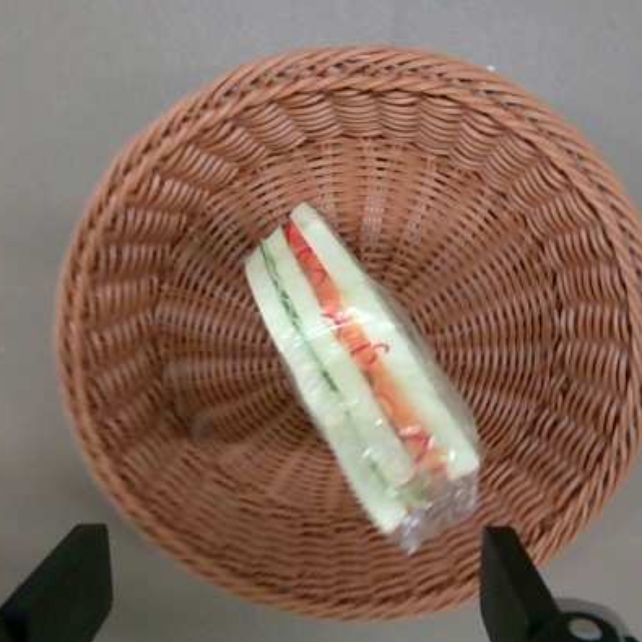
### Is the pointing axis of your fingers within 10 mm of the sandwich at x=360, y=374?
Nope.

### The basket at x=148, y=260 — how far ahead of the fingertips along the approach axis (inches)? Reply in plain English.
Only counting the approach direction, the basket at x=148, y=260 is forward of the fingertip plane by 6.6 in.

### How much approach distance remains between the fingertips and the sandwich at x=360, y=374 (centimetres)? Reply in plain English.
The approach-axis offset between the TCP and the sandwich at x=360, y=374 is 10.3 cm.

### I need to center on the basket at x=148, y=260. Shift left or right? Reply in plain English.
Relative to the end effector, the basket at x=148, y=260 falls on the left.

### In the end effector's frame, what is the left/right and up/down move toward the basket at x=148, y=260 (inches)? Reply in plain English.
Aligning the claw with the basket at x=148, y=260 in the tool frame takes 3.4 in left and 2.5 in up.

